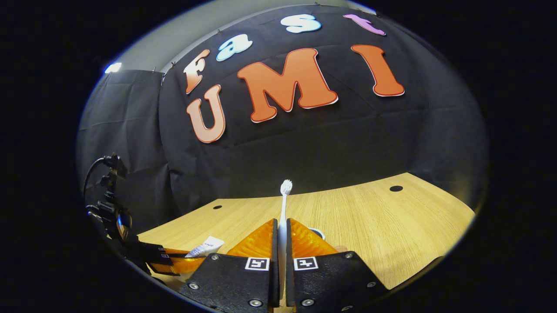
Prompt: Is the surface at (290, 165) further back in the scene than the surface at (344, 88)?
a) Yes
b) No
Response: a

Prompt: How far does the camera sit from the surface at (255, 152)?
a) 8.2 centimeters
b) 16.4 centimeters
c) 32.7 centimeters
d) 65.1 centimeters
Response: d

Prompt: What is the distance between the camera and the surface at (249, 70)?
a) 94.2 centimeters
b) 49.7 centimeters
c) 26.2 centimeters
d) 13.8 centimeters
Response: b

